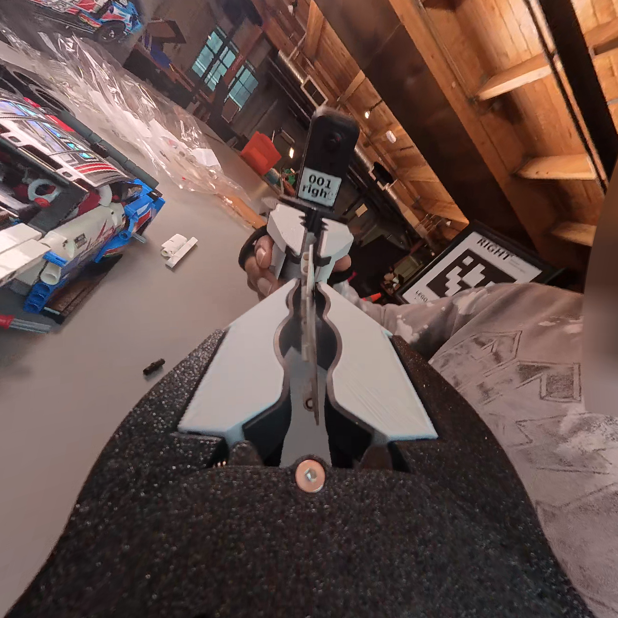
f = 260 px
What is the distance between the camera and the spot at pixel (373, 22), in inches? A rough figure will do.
Roughly 116in
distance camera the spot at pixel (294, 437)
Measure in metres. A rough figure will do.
Roughly 0.24m
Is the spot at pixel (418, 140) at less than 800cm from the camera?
Yes
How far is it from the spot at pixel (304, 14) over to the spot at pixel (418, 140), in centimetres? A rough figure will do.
Roughly 337cm
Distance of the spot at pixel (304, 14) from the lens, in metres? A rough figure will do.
Roughly 4.50m
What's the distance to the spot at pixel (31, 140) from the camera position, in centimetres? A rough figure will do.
Roughly 14cm
